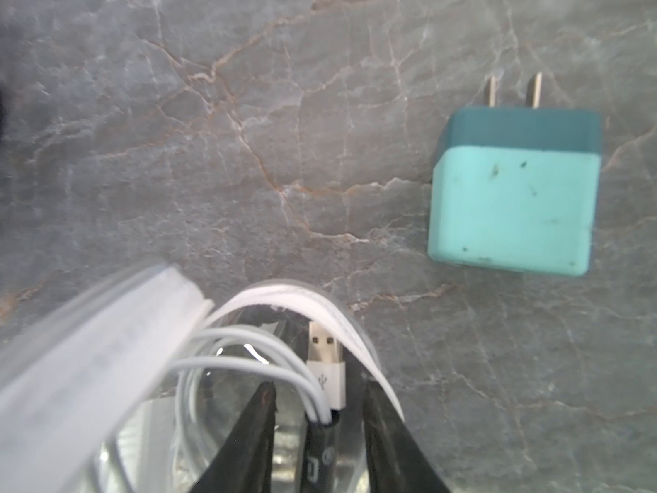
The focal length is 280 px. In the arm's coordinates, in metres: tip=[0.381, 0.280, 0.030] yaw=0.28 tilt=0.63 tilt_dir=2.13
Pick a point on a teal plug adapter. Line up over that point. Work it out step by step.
Teal plug adapter: at (518, 166)
Where the gripper would land: (318, 400)
Error right in the image ~ 0.060 m
Error up in the image ~ 0.068 m
Image right, in the arm's axes = (cos(yaw), sin(yaw)) = (cos(0.28), sin(0.28)) = (0.961, 0.276)
Image up, in the arm's axes = (-sin(yaw), cos(yaw)) = (-0.276, 0.961)
Move = error right * image right + error up * image up = 0.060 * (0.961, 0.276) + 0.068 * (-0.276, 0.961) = (0.039, 0.082) m
New position = tip + move = (0.381, 0.280) + (0.039, 0.082) = (0.420, 0.362) m
Length of the move = sqrt(0.039**2 + 0.082**2) = 0.091 m
Lined up to begin with (within 0.02 m)? 0.091 >= 0.02, so no
